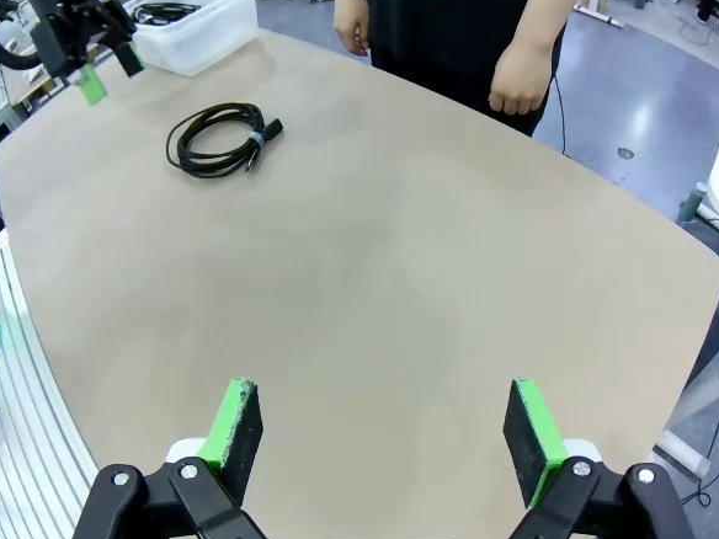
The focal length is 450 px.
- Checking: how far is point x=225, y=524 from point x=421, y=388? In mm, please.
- Around 299mm
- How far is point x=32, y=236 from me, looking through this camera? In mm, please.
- Around 541mm
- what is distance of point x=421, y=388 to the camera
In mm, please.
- Around 359mm
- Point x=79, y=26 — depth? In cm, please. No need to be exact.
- Around 32cm
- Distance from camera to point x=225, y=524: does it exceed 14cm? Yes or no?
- No
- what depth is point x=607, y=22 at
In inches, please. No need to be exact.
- Around 91in
